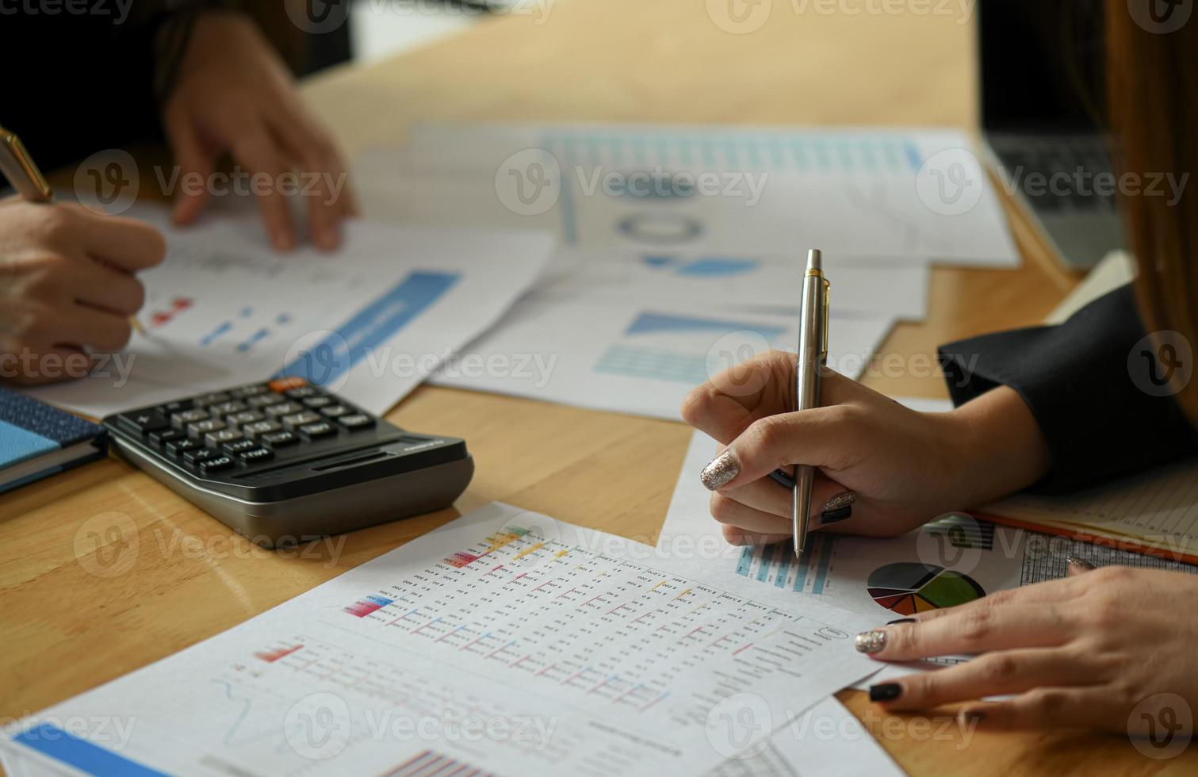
**Question:** How far does the camera sit from the second silver pen @ column 810, row 380? Measure in cm. Round it. Digits only.
**Answer:** 75

**Question:** How far does the camera sit from the point at column 63, row 437? Measure in cm. Round it. Digits only.
**Answer:** 81

**Question:** How far does the camera sit from the black desktop calculator? Measure in cm. Round it. Digits only.
**Answer:** 77

**Question:** How far does the camera sit from the point at column 68, row 516? Measure in cm. Round it. Digits only.
**Answer:** 78

**Question:** How far does the camera sit from the point at column 64, row 309? Measure in cm. Round it. Digits only.
**Answer:** 89

**Question:** How far does the camera sit from the point at column 129, row 388? Measure in cm. Round it. Digits only.
**Answer:** 89

**Question:** how far between the second silver pen @ column 810, row 380 and the black desktop calculator @ column 290, row 460
Measure in cm. Round it. Digits only.
**Answer:** 23

